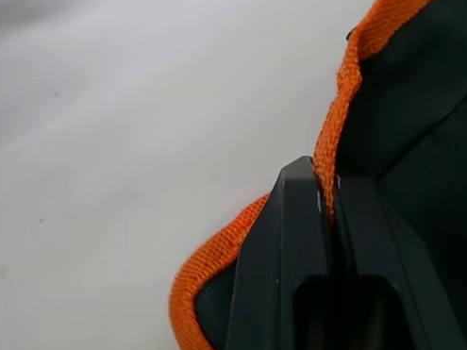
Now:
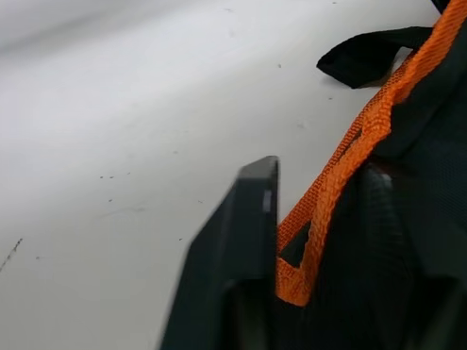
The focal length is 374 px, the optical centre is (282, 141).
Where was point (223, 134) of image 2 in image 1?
out of view
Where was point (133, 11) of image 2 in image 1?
out of view
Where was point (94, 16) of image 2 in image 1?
out of view
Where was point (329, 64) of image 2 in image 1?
moved
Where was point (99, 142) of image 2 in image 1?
out of view
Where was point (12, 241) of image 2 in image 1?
out of view
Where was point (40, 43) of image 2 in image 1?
out of view
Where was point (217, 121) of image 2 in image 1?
out of view
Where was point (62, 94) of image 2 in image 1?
out of view
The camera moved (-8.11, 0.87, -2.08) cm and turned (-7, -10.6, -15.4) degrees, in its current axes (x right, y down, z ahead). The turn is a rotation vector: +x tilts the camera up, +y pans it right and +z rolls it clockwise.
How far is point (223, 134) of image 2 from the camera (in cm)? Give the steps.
In image 1: out of view, so can't triangulate
Depth by eye ≈ 15.6 cm
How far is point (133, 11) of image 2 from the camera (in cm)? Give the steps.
In image 1: out of view, so can't triangulate
Depth by eye ≈ 20.5 cm
